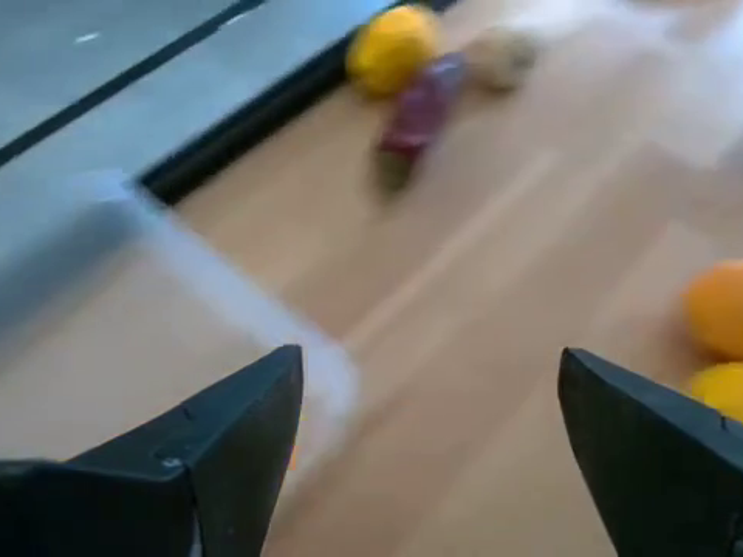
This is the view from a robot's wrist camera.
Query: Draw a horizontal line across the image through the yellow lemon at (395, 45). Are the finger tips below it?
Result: Yep.
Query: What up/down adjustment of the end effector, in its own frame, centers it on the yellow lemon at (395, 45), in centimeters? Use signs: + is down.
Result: -9.1
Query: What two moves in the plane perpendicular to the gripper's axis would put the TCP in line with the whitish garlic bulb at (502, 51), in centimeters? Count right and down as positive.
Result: [7.8, -8.9]
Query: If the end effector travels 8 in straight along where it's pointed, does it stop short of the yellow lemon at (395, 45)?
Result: Yep.
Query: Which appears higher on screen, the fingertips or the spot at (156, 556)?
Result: The fingertips.
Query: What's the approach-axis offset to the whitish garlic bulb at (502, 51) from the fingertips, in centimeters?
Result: 28.7
